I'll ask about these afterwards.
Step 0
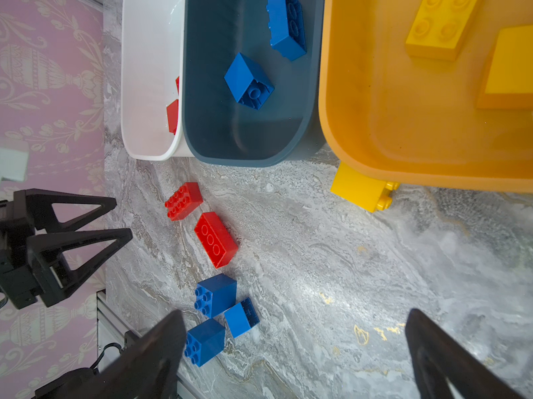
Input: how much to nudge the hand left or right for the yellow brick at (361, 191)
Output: right by 2.1 inches
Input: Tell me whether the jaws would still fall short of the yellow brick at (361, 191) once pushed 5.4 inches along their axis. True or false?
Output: false
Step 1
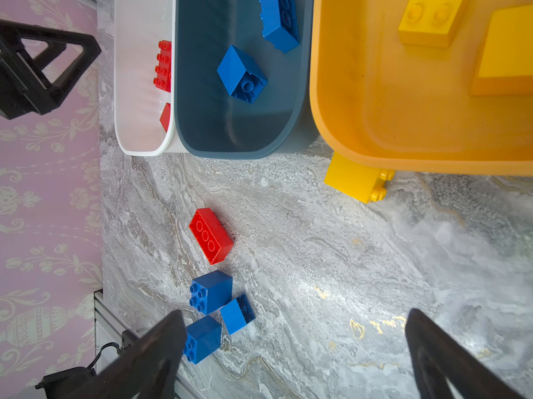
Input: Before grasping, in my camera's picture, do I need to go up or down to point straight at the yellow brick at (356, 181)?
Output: up
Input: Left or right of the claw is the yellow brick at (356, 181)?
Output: right
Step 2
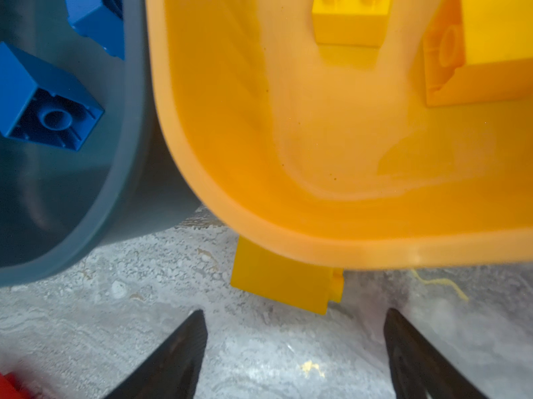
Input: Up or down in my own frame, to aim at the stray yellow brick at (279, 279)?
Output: up
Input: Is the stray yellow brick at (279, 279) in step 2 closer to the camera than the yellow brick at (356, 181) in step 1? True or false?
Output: true
